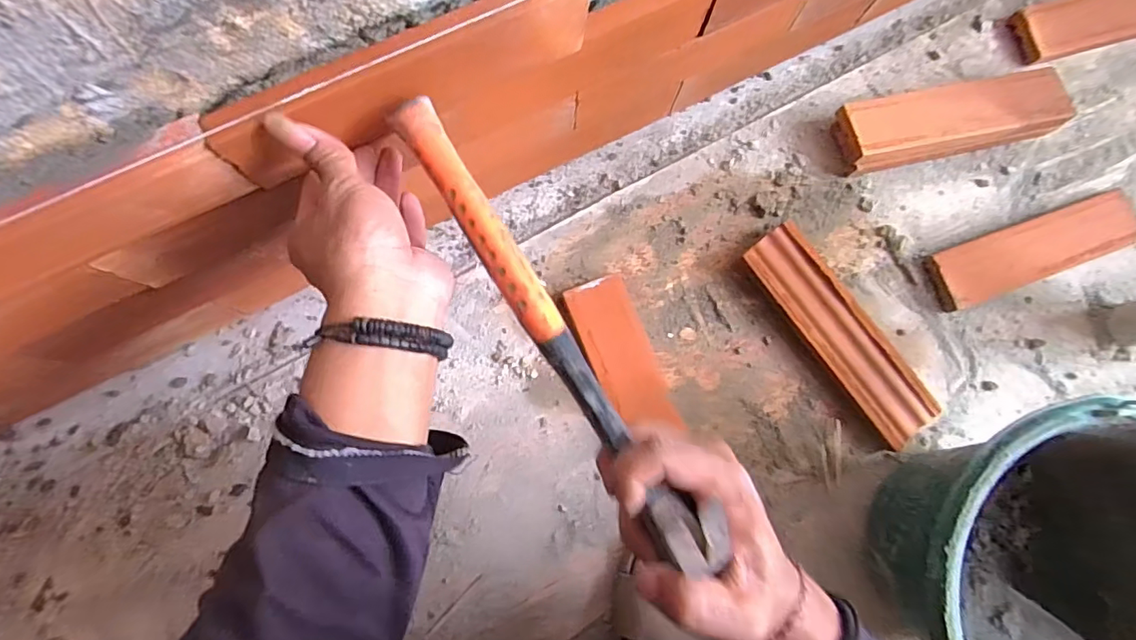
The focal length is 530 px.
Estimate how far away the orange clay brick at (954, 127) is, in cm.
54.0
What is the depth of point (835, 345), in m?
0.488
